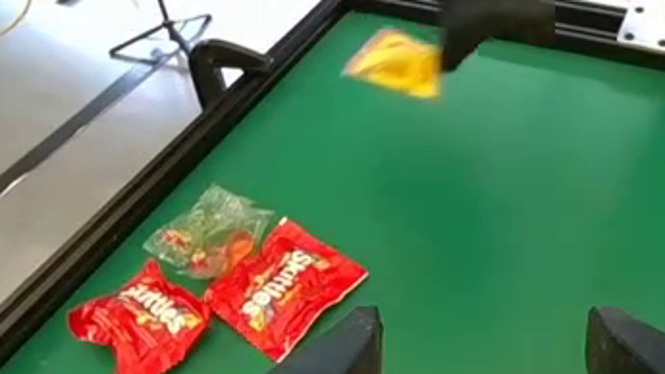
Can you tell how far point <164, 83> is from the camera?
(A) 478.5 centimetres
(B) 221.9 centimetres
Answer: B
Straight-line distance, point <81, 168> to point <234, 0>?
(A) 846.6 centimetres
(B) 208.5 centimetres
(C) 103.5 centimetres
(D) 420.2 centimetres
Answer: C
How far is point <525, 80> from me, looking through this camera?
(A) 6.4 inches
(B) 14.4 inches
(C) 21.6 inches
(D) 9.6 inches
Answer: C
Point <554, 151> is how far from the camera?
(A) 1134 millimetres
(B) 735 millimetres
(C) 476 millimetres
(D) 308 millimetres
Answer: C
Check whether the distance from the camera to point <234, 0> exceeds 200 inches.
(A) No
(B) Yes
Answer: A
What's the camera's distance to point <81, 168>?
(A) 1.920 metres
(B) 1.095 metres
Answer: A
